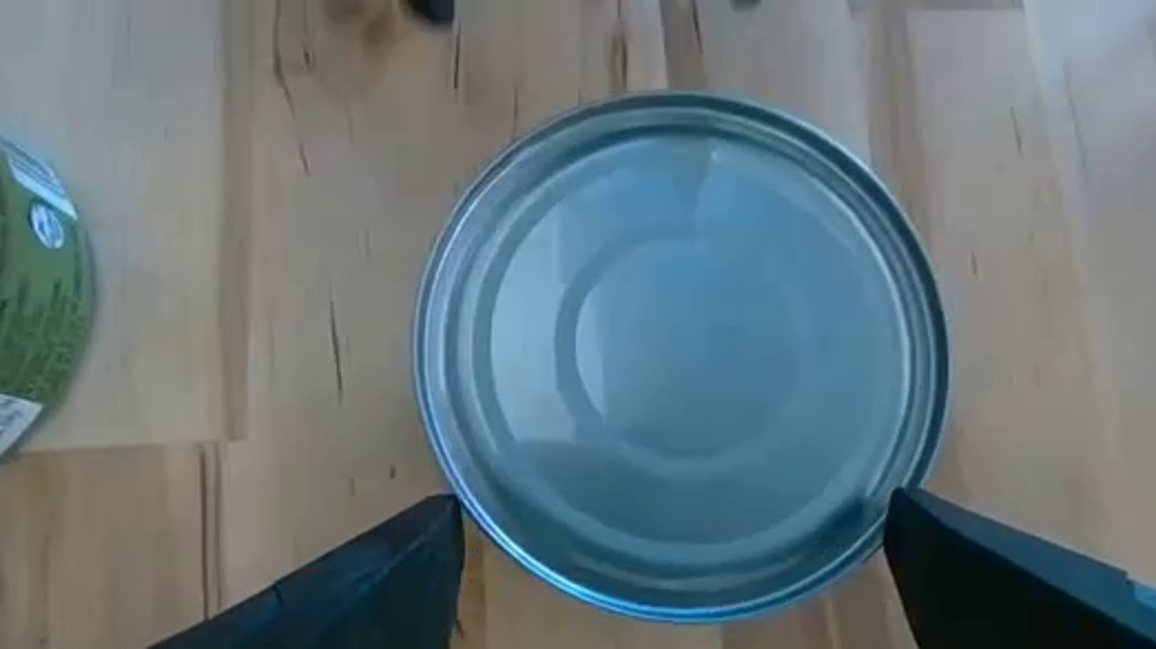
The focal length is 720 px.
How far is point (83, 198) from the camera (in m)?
0.14
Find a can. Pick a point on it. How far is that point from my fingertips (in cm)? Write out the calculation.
Where the fingertips would meet: pixel (688, 524), depth ≈ 10.9 cm
Can: pixel (683, 328), depth ≈ 11.7 cm
Forward = object depth − fingertip depth = 11.7 − 10.9 = 0.8 cm
Right of the fingertips ≈ 0.0 cm
Down from the fingertips ≈ -3.0 cm
Straight-line distance = √(forward² + right² + down²) = √(0.8² + 0.0² + (-3.0)²) = 3.1 cm
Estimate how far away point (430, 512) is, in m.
0.10
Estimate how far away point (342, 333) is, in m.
0.14
